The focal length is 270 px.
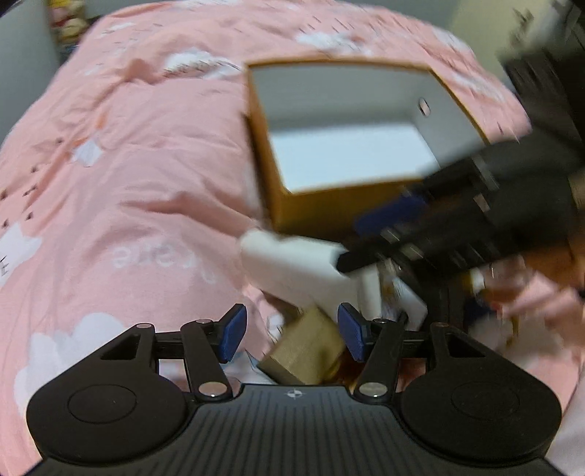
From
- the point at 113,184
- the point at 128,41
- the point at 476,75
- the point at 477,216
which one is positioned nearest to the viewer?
the point at 477,216

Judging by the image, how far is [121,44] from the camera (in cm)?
49.7

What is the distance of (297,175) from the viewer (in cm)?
36.6

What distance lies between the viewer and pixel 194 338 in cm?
8.5

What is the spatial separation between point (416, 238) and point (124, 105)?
1.498 feet

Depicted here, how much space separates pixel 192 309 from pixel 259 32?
600 mm

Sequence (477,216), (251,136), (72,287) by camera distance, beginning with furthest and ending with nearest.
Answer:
(251,136), (72,287), (477,216)

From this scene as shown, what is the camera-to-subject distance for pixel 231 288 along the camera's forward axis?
0.214 m

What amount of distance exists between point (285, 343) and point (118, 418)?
168 mm

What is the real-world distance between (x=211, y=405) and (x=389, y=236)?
4.59 inches

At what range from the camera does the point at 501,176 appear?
0.379ft

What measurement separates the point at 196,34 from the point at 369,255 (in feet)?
1.857

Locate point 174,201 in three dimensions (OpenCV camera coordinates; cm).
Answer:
(-10.2, -3.6, 21.5)

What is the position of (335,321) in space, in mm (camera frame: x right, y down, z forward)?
(34, 63, 215)

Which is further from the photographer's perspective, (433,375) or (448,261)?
(448,261)

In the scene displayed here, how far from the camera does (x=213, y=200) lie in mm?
248

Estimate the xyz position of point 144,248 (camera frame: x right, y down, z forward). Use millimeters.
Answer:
(-107, 3, 175)

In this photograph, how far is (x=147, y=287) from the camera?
6.40 inches

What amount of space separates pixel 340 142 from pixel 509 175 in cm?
32.1

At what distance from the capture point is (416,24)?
848 mm

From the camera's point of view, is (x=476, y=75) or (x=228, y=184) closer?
(x=228, y=184)

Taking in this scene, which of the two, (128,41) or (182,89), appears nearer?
(182,89)

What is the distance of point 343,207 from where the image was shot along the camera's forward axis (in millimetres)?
254
